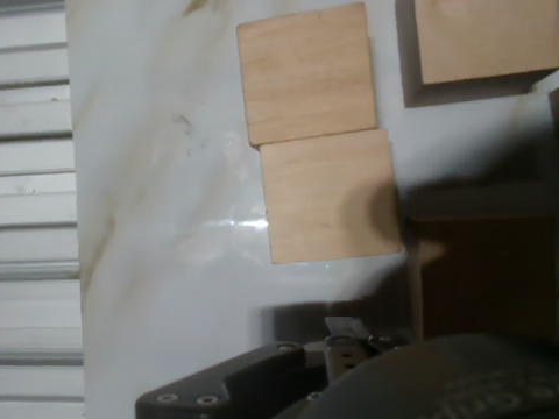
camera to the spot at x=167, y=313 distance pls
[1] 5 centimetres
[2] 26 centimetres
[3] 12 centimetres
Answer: 2
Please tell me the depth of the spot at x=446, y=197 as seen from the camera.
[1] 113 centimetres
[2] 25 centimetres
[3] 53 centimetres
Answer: 2
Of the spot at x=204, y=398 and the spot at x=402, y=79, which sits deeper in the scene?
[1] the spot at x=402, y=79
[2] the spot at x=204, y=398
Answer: 1
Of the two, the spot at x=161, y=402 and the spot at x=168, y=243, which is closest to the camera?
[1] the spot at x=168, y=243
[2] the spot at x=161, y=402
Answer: 2
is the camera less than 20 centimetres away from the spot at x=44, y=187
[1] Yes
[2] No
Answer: 2
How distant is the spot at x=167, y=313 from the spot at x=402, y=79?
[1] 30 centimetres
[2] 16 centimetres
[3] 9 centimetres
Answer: 2
